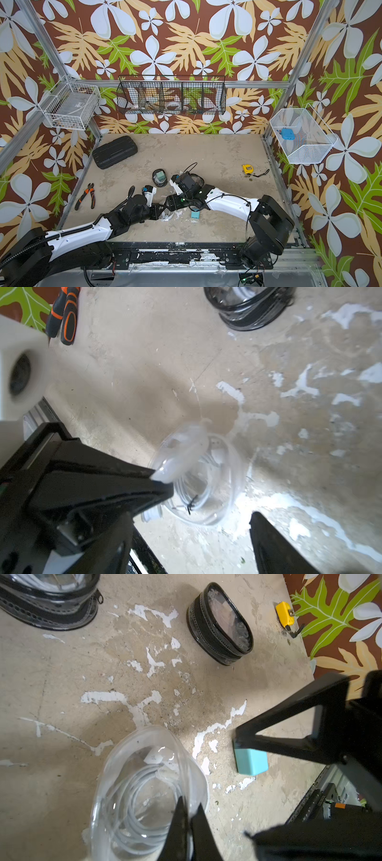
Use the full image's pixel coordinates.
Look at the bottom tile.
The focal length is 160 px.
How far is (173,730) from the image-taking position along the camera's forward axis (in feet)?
0.57

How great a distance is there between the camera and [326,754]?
0.415ft

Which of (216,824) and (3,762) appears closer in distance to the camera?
(3,762)

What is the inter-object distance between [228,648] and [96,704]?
17.1 centimetres

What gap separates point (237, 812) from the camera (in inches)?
8.24

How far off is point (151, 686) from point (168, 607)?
107 mm

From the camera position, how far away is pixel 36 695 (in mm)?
111

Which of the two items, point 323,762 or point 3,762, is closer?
point 3,762

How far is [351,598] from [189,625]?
0.60 metres

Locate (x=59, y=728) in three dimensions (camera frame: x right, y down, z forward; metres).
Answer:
(-0.096, 0.008, 0.116)

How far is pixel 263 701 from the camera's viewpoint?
30.4 centimetres

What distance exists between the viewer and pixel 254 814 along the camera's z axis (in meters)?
0.23

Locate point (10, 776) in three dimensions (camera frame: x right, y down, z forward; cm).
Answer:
(-11.2, 3.4, 9.7)

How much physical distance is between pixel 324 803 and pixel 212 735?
33.5cm

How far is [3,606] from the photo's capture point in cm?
10.4

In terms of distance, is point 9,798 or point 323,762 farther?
point 323,762

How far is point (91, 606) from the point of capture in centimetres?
13.6
